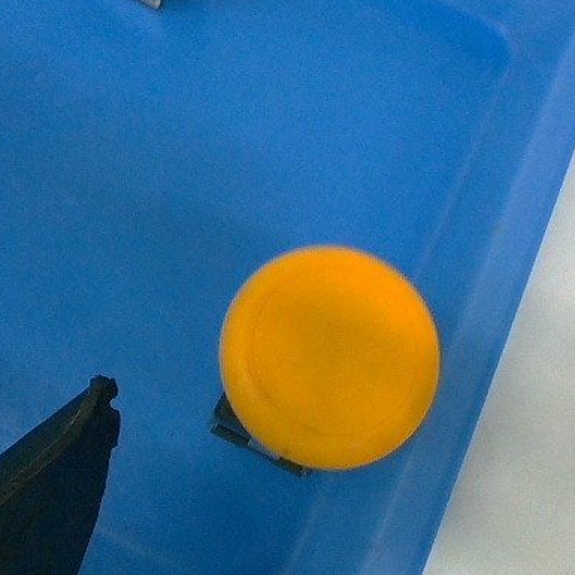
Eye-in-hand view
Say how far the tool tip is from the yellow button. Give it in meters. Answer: Roughly 0.010 m.
